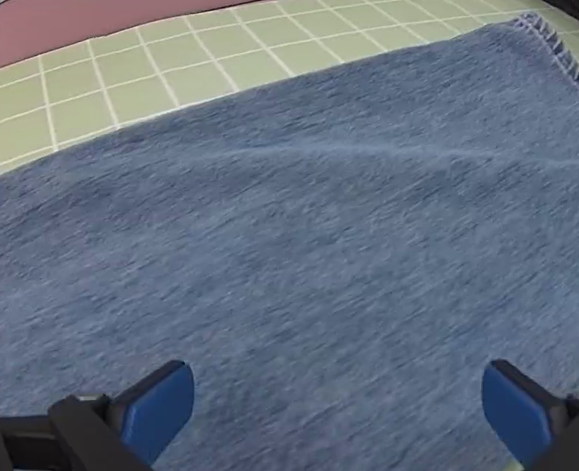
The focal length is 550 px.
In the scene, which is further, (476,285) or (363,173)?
(363,173)

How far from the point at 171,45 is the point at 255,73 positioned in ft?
0.244

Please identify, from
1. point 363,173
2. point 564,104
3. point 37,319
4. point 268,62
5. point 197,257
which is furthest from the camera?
point 268,62

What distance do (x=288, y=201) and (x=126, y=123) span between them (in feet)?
0.400

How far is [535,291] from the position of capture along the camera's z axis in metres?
0.210

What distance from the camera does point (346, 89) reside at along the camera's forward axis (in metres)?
0.300

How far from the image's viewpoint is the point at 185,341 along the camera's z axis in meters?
0.193

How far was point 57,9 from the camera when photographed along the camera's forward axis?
0.358m

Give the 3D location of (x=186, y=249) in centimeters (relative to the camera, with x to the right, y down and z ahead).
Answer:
(-4.2, 0.5, 22.2)

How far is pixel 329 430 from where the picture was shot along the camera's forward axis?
0.170 m

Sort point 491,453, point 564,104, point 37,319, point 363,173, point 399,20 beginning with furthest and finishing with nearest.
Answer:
point 399,20 → point 564,104 → point 363,173 → point 37,319 → point 491,453

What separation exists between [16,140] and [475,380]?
27.4cm

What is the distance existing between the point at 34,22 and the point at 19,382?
0.288m

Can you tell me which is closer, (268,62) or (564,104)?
(564,104)

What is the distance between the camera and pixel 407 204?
24.1cm

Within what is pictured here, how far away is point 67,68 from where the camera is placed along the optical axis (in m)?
0.348

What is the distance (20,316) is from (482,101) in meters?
0.266

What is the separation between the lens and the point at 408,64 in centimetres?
32.0

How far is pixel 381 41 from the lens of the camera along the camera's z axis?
37.6cm

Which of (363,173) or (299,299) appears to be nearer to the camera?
(299,299)

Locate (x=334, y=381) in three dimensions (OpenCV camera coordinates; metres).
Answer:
(0.015, 0.050, 0.183)

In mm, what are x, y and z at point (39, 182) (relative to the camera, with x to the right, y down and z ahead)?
(-117, -25, 239)

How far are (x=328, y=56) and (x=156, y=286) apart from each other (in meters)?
0.219
